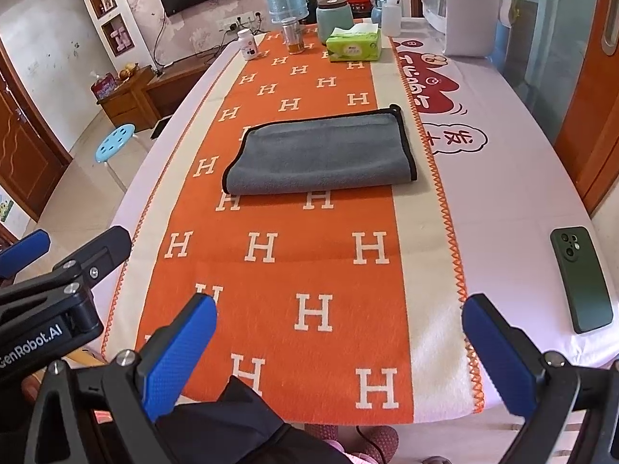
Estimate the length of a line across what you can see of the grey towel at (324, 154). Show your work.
Actual size ≈ 30.1 cm
Endpoints: (226, 169), (408, 142)
Size in pixels = √((408 - 226)² + (169 - 142)²) = 184 px
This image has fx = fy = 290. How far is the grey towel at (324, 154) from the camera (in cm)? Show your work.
Distance = focal length × actual size / size in pixels = 290 × 30.1 / 184 = 47.4 cm
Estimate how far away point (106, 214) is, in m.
1.616
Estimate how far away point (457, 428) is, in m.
0.719
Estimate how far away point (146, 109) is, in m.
2.079
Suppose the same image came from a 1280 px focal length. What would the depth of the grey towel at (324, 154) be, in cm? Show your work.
Distance = focal length × actual size / size in pixels = 1280 × 30.1 / 184 = 209.4 cm
